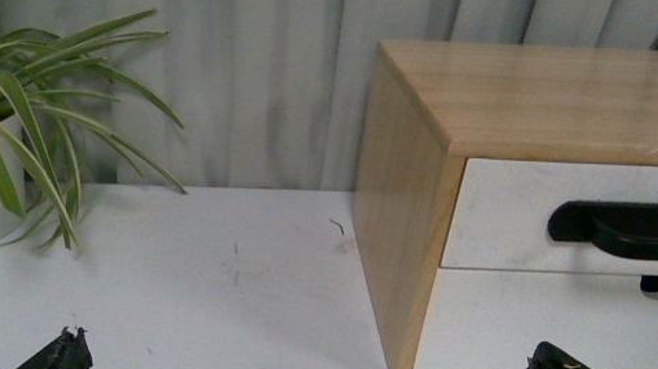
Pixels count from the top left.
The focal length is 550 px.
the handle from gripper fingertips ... 314 millimeters
